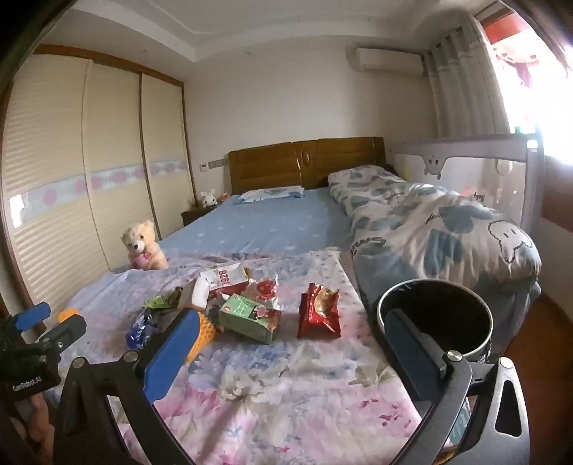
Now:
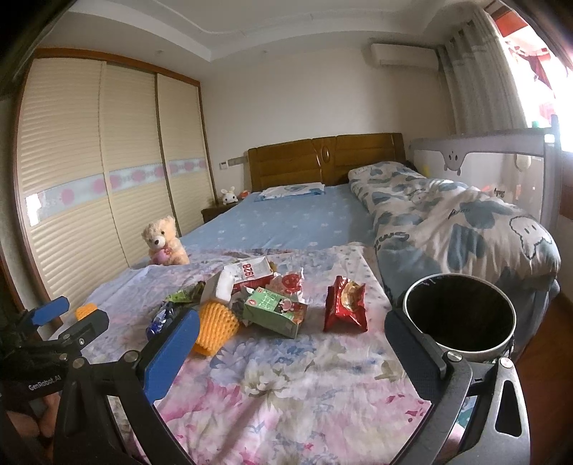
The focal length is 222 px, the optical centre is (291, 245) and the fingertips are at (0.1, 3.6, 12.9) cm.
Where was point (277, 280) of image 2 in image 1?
[252, 287]
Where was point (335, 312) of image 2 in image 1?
[308, 319]
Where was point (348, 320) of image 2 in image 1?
[321, 326]
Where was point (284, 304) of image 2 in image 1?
[258, 311]
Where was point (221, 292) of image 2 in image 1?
[197, 299]
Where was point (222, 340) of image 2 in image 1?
[199, 346]
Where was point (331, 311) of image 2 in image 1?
[305, 318]
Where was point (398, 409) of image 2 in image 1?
[372, 413]
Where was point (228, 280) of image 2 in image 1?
[204, 287]
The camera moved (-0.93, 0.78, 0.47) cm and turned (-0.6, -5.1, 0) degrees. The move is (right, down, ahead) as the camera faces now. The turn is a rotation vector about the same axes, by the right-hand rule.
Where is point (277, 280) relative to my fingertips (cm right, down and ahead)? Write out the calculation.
Match in image 1: (252, 287)
Lens distortion: small
Without the rotation = (252, 287) rotated by (0.6, 5.1, 0) degrees = (272, 284)
Shift in x = 272 - 277 = -5 px, too small to triangulate
Depth by eye ~ 36.9 cm
Right of the camera = (x - centre x) * depth / focal length = (277 - 291) * 36.9 / 222 = -2.3 cm
Down from the camera = (y - centre y) * depth / focal length = (280 - 245) * 36.9 / 222 = 5.8 cm
From the fingertips = (right, down, depth) - fingertips = (-2.3, 5.8, 36.9) - (0.1, 3.6, 12.9) = (-2.4, 2.2, 24.0) cm
Between the fingers? no
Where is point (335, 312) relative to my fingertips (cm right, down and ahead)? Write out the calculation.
Match in image 1: (308, 319)
Lens distortion: small
Without the rotation = (308, 319) rotated by (0.6, 5.1, 0) degrees = (328, 317)
Shift in x = 328 - 335 = -7 px, too small to triangulate
Depth by eye ~ 28.2 cm
Right of the camera ~ 5.9 cm
Down from the camera ~ 9.0 cm
From the fingertips = (right, down, depth) - fingertips = (5.9, 9.0, 28.2) - (0.1, 3.6, 12.9) = (5.8, 5.4, 15.3) cm
Between the fingers? no
